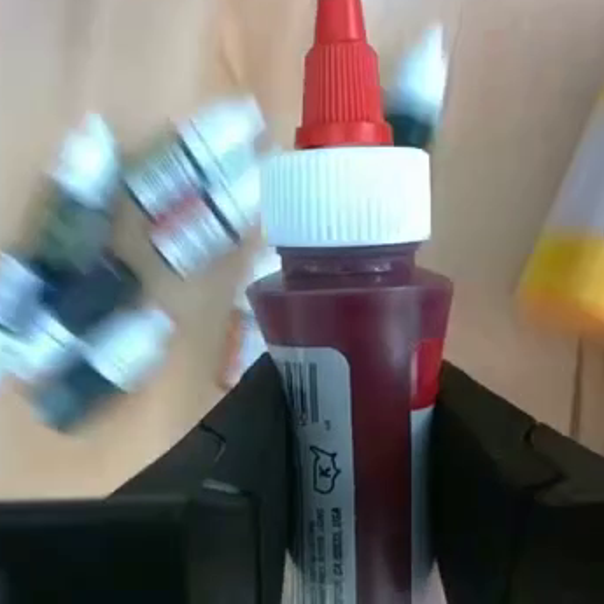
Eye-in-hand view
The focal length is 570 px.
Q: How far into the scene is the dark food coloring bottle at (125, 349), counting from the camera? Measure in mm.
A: 172
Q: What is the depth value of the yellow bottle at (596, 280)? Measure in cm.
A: 13.7
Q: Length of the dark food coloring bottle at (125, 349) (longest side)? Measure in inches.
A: 1.8
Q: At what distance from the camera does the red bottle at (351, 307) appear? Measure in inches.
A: 3.0
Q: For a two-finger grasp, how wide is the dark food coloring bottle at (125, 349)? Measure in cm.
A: 1.9
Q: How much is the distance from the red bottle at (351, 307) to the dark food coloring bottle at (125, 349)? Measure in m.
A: 0.115
